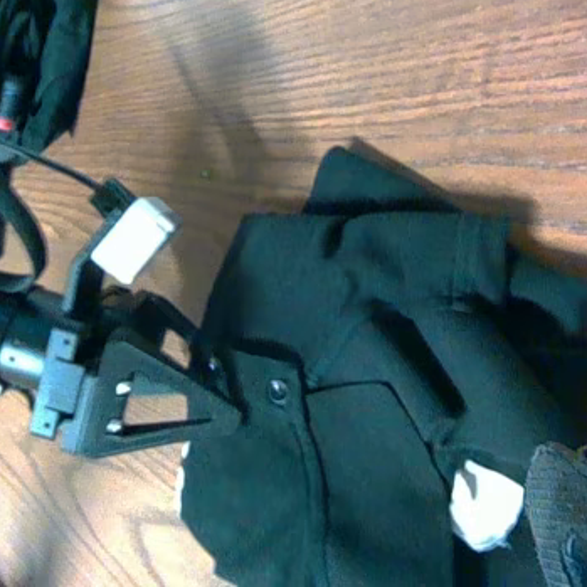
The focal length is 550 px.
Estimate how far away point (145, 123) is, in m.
0.457
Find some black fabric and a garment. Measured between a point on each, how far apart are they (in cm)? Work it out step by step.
Black fabric: at (0, 29), depth ~ 51.0 cm
Garment: at (392, 332), depth ~ 24.2 cm
Gap in the image plane ~ 39.9 cm
Depth gap = 51.0 - 24.2 = 26.8 cm
Distance = sqrt(gap in the image plane**2 + depth gap**2) = sqrt(39.9**2 + 26.8**2) = 48.1 cm
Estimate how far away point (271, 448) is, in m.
0.285
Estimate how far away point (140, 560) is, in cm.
41.4
